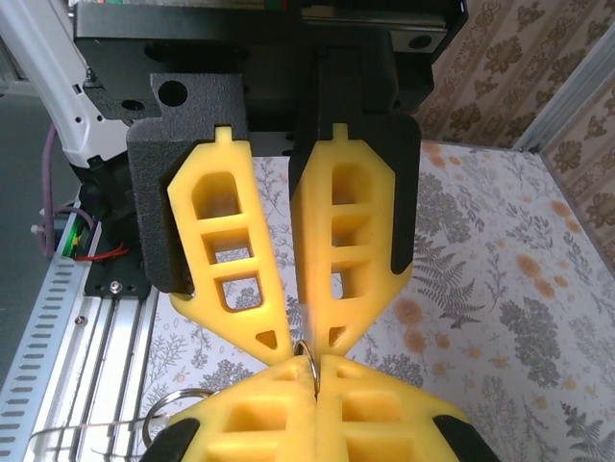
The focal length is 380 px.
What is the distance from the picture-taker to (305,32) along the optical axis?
0.280 feet

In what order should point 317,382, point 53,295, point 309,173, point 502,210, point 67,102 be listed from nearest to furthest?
1. point 317,382
2. point 309,173
3. point 67,102
4. point 53,295
5. point 502,210

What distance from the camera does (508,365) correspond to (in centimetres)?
48.6

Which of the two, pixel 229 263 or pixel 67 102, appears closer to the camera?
pixel 229 263

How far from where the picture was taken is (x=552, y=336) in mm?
524

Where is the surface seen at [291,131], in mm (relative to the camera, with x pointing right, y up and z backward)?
(-6, 33, -124)

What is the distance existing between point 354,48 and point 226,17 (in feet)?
0.10

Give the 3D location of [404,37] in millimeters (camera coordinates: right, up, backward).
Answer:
(25, 51, -99)

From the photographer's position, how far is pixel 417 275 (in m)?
0.54

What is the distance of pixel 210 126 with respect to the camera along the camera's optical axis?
0.08 metres

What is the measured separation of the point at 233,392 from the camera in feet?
0.24

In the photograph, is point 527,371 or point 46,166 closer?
point 46,166

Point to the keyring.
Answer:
(309, 355)

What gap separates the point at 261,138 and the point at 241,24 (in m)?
0.04

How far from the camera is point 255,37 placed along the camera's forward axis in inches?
3.27

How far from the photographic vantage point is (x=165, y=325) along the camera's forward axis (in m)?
0.43

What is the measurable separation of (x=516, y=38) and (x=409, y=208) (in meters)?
0.73

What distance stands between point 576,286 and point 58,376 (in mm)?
713
